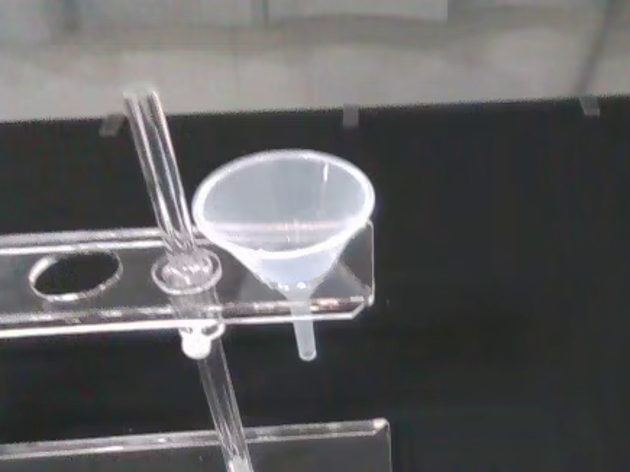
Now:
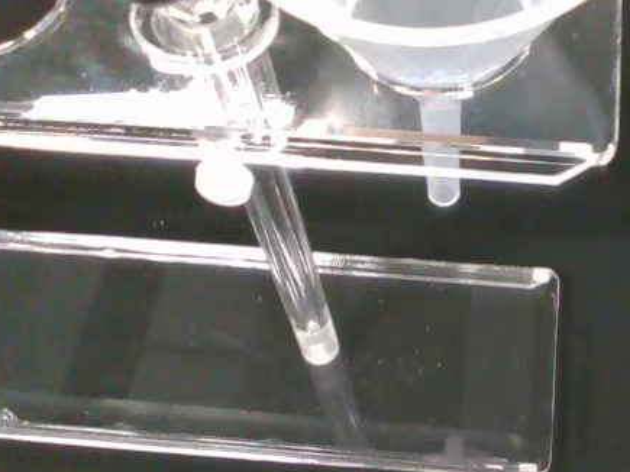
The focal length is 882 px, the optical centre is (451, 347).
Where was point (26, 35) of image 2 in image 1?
[98, 285]
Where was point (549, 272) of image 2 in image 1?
[383, 421]
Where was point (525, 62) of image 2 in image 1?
[332, 270]
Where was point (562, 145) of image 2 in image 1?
[351, 297]
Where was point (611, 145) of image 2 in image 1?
[371, 295]
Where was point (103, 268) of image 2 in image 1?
[89, 459]
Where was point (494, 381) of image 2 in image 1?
out of view
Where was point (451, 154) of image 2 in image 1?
[303, 309]
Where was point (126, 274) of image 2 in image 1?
[105, 460]
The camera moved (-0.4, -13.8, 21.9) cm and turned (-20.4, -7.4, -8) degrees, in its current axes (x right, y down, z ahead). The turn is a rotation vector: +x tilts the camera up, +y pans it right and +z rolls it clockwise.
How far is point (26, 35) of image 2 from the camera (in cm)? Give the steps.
In image 1: (98, 285)
Lens distortion: small
Corrected for the turn = (98, 285) rotated by (20.4, 7.4, 8) degrees = (232, -88)
Disparity in x = 232 - 26 = 206 px
Pixels from centre = 232 - 451 = -219 px
Depth = (focal length * move right - pixels from centre * move ahead) / disparity = (882 * (-0.4) - (-219) * 21.9) / 206 = (-352.8 - (-4796.1)) / 206 = 4443.3 / 206 = 21.6 cm
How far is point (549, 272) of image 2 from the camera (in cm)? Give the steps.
In image 1: (383, 421)
Lens distortion: small
Corrected for the turn = (383, 421) rotated by (20.4, 7.4, 8) degrees = (510, 99)
Disparity in y = 99 - 272 = -173 px
Pixels from centre = 99 - 347 = -248 px
Depth = (focal length * move down - pixels from centre * move ahead) / disparity = (882 * (-13.8) - (-248) * 21.9) / (-173) = (-12171.6 - (-5431.2)) / (-173) = -6740.4 / (-173) = 39.0 cm
